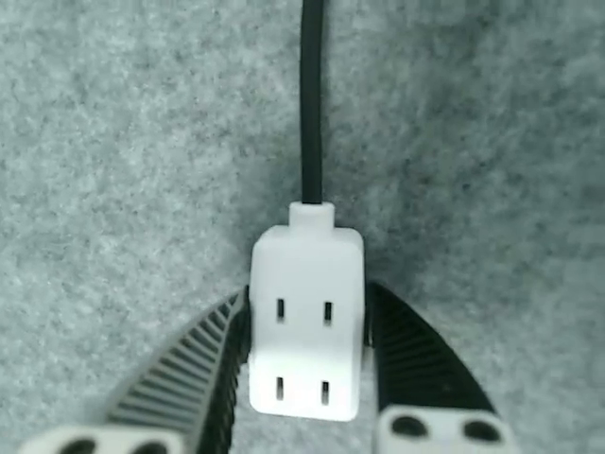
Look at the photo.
(1) Quick one: depth of pixel x=72, y=388?
a: 10.6 in
b: 19.8 in
c: 37.0 in
d: 5.7 in
Solution: d
(2) Which one's further back, pixel x=22, y=255 or pixel x=459, y=248?
a: pixel x=459, y=248
b: pixel x=22, y=255
Solution: b
(3) Can you estimate how far pixel x=578, y=341 is from pixel x=459, y=248?
a: 1.6 in
b: 0.8 in
Solution: a
(4) Length of the straight line joining pixel x=72, y=388 and pixel x=375, y=132?
a: 9.9 in
b: 5.1 in
c: 19.0 in
d: 2.6 in
Solution: b
(5) I'd like the distance from the camera to pixel x=578, y=341.
a: 2.7 in
b: 4.5 in
c: 7.8 in
d: 13.3 in
Solution: b
(6) What depth does the camera see pixel x=579, y=383 at?
a: 4.6 in
b: 0.9 in
c: 2.7 in
d: 1.6 in
Solution: a
